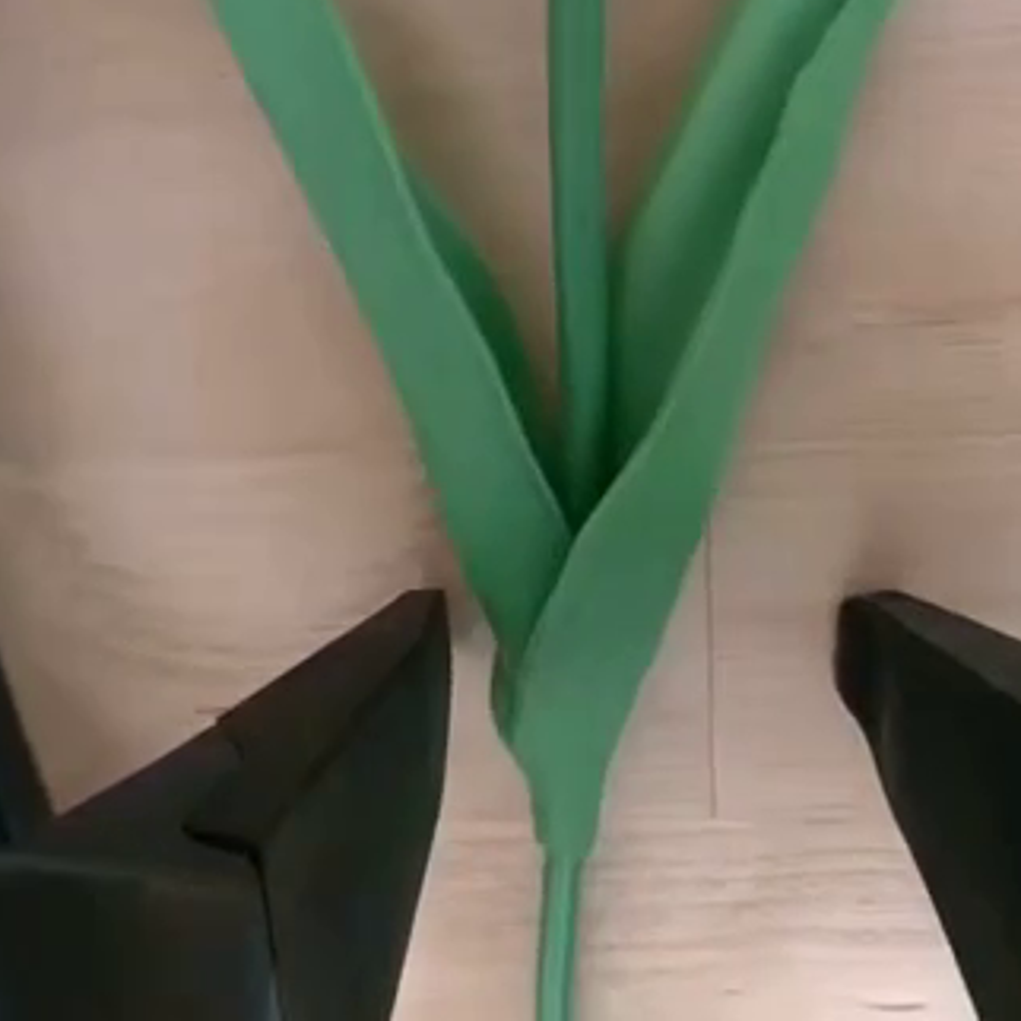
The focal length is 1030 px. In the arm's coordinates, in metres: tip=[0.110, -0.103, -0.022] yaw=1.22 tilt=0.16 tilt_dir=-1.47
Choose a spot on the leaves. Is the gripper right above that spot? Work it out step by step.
Leaves: pixel (581, 565)
Where the gripper would land: (652, 639)
Error right in the image ≈ -0.006 m
Error up in the image ≈ 0.015 m
Image right, in the arm's axes = (cos(yaw), sin(yaw)) = (cos(1.22), sin(1.22)) = (0.344, 0.939)
Image up, in the arm's axes = (-sin(yaw), cos(yaw)) = (-0.939, 0.344)
Move = error right · image right + error up · image up = -0.006 · (0.344, 0.939) + 0.015 · (-0.939, 0.344) = (-0.016, 0.000) m
New position = tip + move = (0.110, -0.103) + (-0.016, 0.000) = (0.094, -0.103) m
Distance to move = √((-0.016)² + 0.000²) = 0.016 m
Lined up (within 0.02 m)? 0.016 < 0.02, so yes
